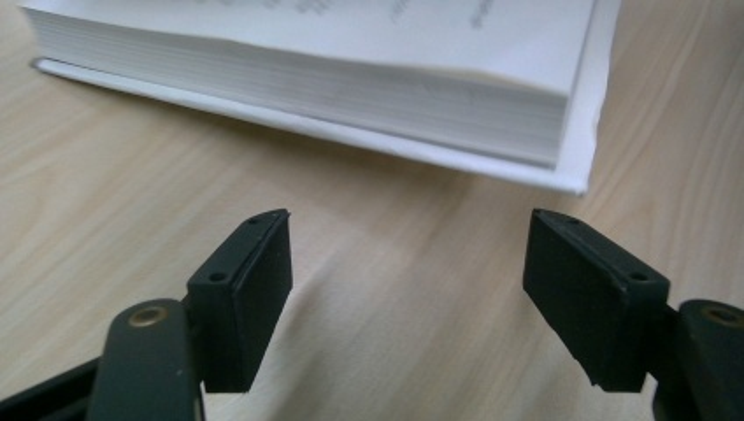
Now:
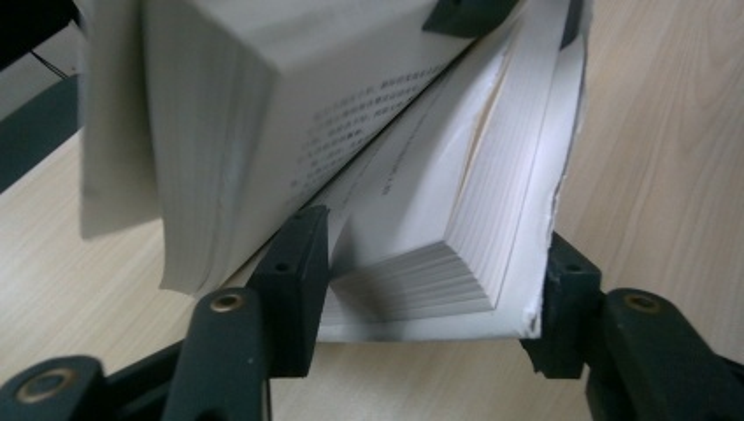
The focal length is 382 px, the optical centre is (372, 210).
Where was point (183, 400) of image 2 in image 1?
on the gripper
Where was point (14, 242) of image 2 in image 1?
out of view
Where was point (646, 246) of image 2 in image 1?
[693, 90]
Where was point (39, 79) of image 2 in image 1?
out of view
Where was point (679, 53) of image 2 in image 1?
out of view
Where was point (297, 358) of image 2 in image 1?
on the gripper
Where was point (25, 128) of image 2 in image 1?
out of view
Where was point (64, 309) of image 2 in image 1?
out of view
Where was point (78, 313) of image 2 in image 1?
out of view
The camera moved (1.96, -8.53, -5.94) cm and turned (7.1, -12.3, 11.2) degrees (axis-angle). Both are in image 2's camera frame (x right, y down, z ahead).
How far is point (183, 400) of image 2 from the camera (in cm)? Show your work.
In image 1: it moves with the camera, so can't triangulate
Estimated depth ≈ 4.7 cm
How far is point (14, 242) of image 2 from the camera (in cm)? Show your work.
In image 1: out of view, so can't triangulate
Estimated depth ≈ 33.4 cm
